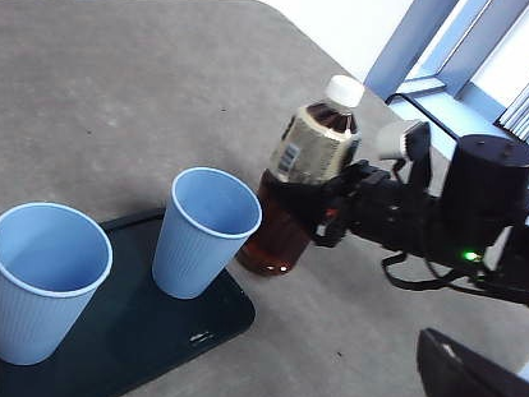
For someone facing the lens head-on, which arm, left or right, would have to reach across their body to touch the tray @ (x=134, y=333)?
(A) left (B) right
A
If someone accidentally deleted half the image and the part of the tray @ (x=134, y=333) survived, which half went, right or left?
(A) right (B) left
A
